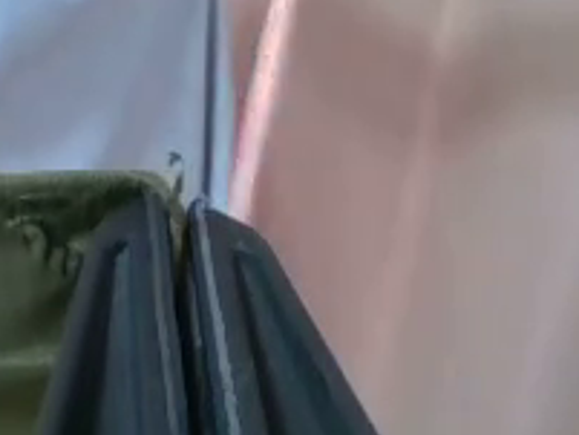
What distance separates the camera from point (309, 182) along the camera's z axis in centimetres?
68.1

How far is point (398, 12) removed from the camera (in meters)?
0.62

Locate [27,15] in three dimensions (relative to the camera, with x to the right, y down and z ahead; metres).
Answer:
(-0.115, -0.089, 0.405)

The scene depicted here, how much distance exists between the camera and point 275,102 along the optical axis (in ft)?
2.17

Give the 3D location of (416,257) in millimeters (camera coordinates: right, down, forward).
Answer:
(86, 29, 682)

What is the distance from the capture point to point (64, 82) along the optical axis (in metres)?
0.44

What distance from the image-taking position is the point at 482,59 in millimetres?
620

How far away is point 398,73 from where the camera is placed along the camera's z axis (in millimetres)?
637

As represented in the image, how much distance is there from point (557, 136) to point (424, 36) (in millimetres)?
104

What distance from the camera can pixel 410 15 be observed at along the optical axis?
621mm

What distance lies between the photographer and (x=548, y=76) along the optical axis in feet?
2.02

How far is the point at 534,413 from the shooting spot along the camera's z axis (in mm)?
707

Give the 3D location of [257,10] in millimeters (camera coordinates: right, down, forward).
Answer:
(-23, -138, 643)
